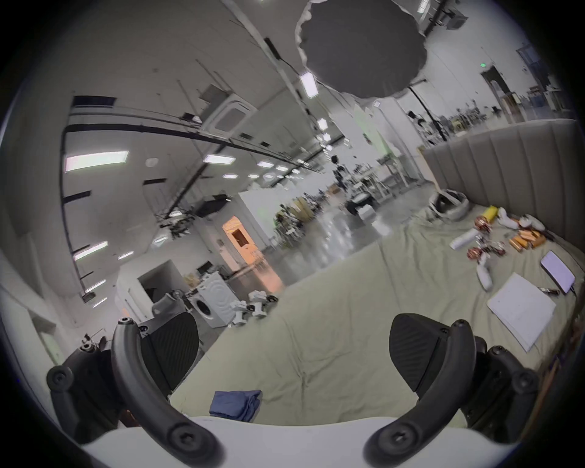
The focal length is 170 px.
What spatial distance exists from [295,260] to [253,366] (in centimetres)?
356.1

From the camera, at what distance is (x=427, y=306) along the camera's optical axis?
42.6 centimetres

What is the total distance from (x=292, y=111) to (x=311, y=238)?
5777 millimetres

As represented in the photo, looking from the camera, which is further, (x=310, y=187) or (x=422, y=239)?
(x=310, y=187)

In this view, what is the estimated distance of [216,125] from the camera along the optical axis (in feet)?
9.453

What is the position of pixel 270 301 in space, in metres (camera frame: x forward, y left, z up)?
(1.279, 0.174, -0.522)

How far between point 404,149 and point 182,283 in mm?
8727

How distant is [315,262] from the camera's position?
320.6cm

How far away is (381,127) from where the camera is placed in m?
3.182

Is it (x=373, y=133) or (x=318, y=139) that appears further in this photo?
(x=318, y=139)

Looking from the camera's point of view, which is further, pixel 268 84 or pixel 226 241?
pixel 226 241

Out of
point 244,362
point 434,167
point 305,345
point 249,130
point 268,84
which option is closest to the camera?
point 305,345

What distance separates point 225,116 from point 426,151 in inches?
137.30

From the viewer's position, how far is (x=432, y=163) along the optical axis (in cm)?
81.1

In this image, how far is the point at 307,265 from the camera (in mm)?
3300

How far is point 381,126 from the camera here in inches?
123.86

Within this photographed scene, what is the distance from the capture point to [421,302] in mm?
459

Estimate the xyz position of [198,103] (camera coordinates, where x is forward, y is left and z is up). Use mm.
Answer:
(3778, 2878, 3999)

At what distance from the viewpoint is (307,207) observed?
295.52 inches

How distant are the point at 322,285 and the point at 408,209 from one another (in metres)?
2.287

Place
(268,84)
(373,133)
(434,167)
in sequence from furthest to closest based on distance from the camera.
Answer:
(268,84)
(373,133)
(434,167)

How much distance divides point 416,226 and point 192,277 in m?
3.160

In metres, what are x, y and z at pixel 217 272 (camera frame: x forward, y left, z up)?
(2.952, 1.374, -0.707)
